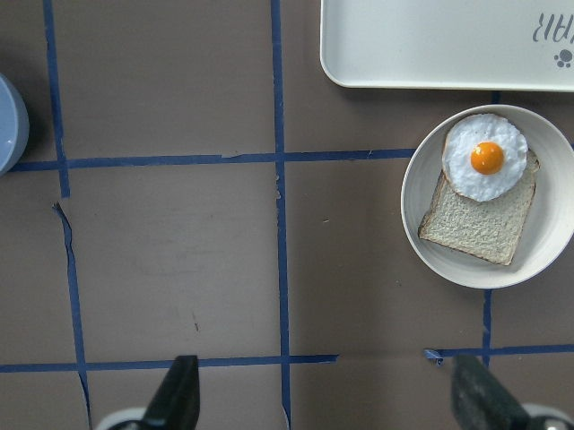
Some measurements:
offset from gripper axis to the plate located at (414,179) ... 12.3 cm to the right / 6.4 cm up.
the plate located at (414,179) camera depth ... 45.7 cm.
